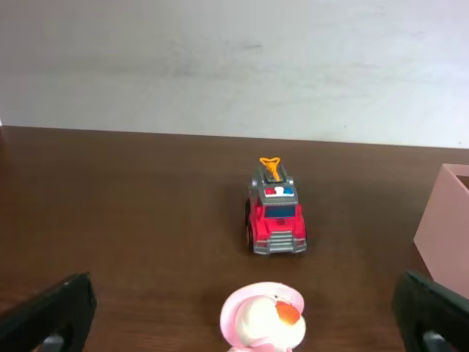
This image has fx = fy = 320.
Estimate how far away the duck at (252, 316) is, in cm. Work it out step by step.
Real size ~ 6.4 cm
Edges: (220, 316), (303, 316)
Size in the image = 303 - 220 = 83 px
Depth = focal length * real size / size in the image = 320 * 6.4 / 83 = 24.7 cm
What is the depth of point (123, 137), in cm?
61.7
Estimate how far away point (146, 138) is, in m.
0.615
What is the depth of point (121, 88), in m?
0.603
